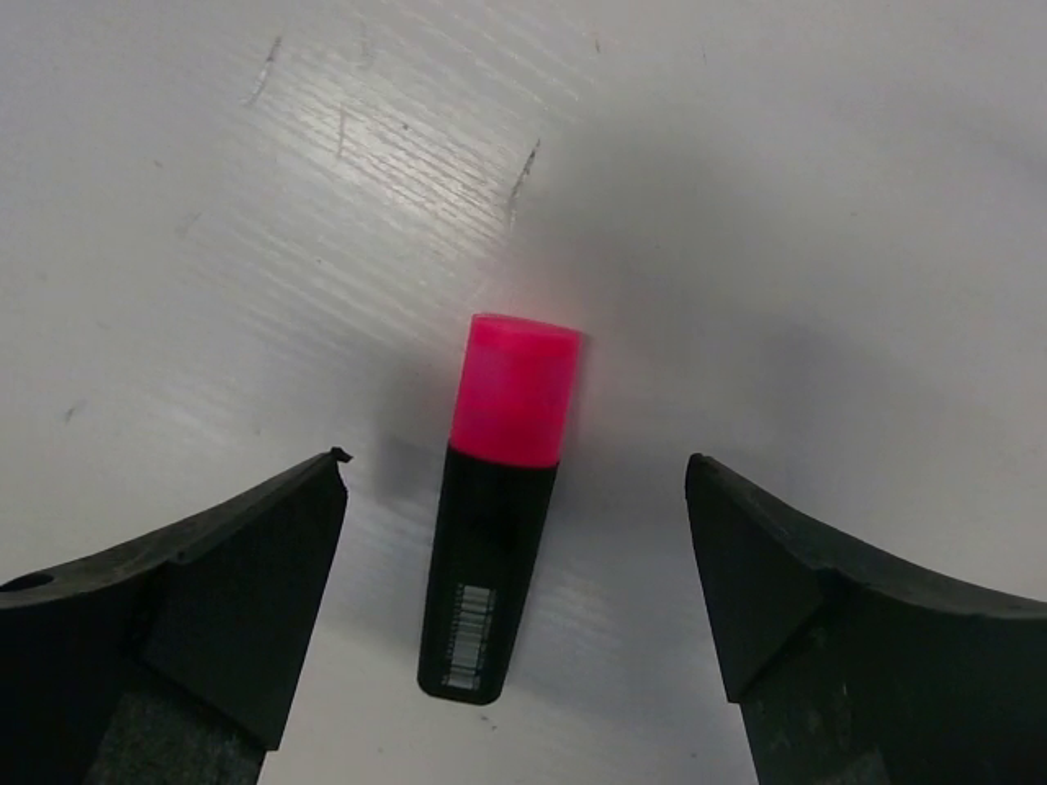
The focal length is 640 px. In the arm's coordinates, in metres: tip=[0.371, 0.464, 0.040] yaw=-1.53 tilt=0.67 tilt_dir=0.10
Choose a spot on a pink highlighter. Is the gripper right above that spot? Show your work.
Pink highlighter: at (521, 363)
Where the gripper would land: (513, 466)
Offset right in the image ≈ 0.001 m
Offset up in the image ≈ 0.025 m
Image right, in the arm's axes = (cos(yaw), sin(yaw)) = (cos(-1.53), sin(-1.53)) = (0.041, -0.999)
Image up, in the arm's axes = (-sin(yaw), cos(yaw)) = (0.999, 0.041)
Move = offset right × image right + offset up × image up = 0.001 × (0.041, -0.999) + 0.025 × (0.999, 0.041) = (0.025, 0.000) m
Target = tip + move = (0.371, 0.464) + (0.025, 0.000) = (0.396, 0.464) m
Length of the move = √(0.025² + 0.000²) = 0.025 m
Lined up (within 0.02 m)? 0.025 ≥ 0.02, so no
